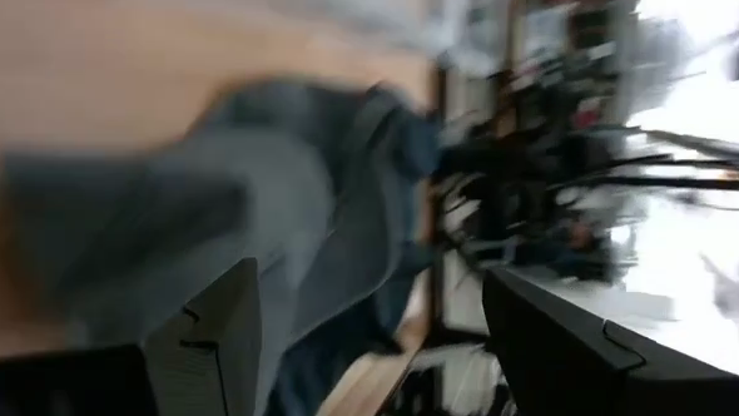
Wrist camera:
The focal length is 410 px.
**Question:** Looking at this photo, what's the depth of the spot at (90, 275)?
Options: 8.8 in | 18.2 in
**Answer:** 8.8 in

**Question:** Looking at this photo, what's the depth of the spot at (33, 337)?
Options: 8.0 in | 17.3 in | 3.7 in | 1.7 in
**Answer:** 8.0 in

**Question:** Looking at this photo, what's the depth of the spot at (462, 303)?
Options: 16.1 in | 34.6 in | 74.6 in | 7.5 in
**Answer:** 34.6 in

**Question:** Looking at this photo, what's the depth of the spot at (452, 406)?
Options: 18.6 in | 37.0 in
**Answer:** 37.0 in

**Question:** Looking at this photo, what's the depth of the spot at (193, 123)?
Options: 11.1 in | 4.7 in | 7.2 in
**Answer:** 11.1 in

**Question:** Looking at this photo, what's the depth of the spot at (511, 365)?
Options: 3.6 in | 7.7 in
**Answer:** 3.6 in

